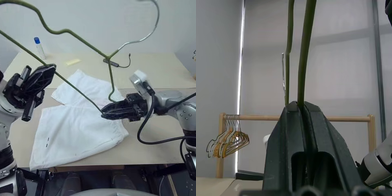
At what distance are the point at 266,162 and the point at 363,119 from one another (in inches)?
32.52

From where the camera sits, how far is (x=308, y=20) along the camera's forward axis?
0.212 ft

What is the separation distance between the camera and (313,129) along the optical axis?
69 mm

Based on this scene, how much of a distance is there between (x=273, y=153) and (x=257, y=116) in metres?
0.803

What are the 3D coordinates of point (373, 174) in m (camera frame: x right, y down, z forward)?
(0.157, 0.152, 0.326)

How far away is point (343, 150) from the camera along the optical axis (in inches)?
2.57

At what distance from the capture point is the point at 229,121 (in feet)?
2.773

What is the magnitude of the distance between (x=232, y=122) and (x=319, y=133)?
857mm

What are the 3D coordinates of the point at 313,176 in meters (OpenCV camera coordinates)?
(0.008, 0.032, 0.066)

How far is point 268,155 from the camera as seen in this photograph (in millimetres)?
64

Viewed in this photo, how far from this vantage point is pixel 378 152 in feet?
1.090

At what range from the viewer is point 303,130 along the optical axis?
69 millimetres

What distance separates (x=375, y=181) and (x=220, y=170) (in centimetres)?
73.7

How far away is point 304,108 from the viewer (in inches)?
3.30

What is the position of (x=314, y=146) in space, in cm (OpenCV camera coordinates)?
(0.8, 1.9, 6.4)

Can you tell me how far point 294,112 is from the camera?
79mm

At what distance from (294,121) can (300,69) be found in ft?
0.088

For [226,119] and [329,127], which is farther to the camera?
[226,119]

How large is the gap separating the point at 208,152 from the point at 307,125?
77.3 centimetres
